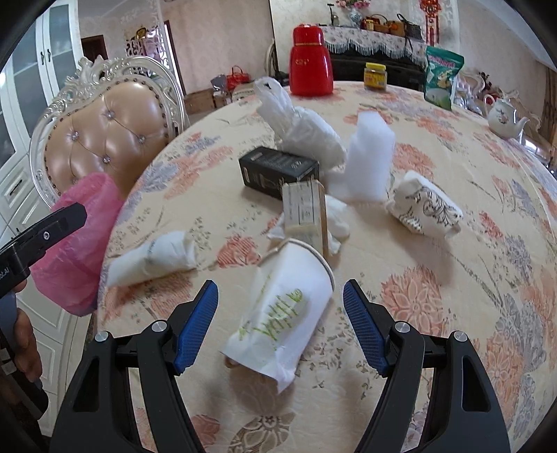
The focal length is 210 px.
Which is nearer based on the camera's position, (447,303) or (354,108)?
(447,303)

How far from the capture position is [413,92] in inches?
25.81

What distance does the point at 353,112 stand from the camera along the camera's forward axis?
0.432 m

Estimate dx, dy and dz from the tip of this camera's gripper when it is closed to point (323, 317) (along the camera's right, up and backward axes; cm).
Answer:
(3.0, -2.6, -1.4)

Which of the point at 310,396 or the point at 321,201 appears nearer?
the point at 310,396

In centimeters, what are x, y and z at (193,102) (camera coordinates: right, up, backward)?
(-158.8, 232.4, -319.2)

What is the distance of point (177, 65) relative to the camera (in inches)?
109.41

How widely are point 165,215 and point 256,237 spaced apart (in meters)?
0.128

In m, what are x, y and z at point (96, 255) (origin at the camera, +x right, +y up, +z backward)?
(-0.249, -0.034, -0.210)

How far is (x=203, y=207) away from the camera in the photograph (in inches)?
9.47

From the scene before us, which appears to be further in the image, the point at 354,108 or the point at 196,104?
the point at 196,104

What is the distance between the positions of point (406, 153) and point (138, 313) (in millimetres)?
414

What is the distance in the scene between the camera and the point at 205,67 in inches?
114.72

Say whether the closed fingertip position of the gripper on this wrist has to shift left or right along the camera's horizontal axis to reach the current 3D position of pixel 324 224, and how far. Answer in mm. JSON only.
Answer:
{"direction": "right", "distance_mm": 31}

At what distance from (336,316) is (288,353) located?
54mm

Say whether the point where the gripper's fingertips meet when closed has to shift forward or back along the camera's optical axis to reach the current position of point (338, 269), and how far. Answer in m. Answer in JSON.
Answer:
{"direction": "forward", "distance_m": 0.040}

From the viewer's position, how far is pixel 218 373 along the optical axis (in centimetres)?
12.1

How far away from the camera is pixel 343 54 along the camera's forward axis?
164.5 cm

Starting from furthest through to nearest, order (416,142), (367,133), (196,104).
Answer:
1. (196,104)
2. (416,142)
3. (367,133)

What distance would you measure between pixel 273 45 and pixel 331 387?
292.9cm

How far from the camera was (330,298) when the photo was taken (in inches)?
6.03

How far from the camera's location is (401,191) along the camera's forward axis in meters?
0.165

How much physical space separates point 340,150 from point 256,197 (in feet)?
0.352

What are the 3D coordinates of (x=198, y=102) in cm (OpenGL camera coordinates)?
(-148.6, 232.0, -320.3)

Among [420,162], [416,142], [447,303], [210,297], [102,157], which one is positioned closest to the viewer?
[210,297]

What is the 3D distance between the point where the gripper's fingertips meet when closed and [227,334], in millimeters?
58

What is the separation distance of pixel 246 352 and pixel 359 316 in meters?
0.056
